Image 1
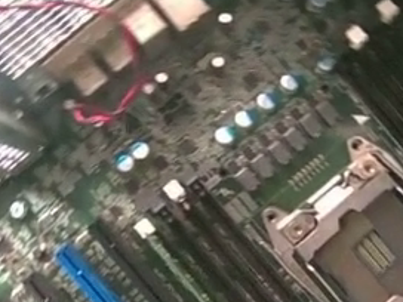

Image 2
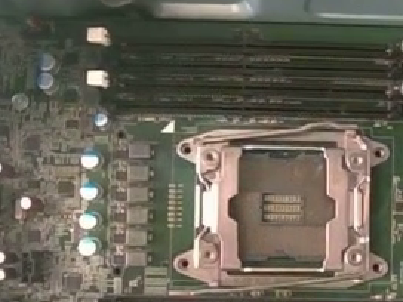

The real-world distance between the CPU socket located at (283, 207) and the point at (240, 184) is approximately 2.4 centimeters.
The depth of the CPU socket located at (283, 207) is 28.1 centimeters.
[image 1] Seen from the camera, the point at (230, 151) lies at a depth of 29.6 centimeters.
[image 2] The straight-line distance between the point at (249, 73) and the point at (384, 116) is 7.0 centimeters.
